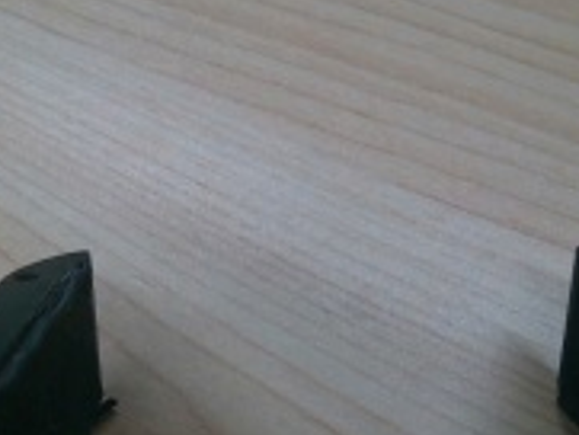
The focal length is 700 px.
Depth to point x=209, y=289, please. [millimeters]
114 mm.
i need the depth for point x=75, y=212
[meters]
0.121 m.
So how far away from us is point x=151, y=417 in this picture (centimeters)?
10.2 cm.
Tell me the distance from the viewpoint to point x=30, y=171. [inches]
4.9 in.
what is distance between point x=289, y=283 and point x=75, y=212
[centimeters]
4.0 cm.
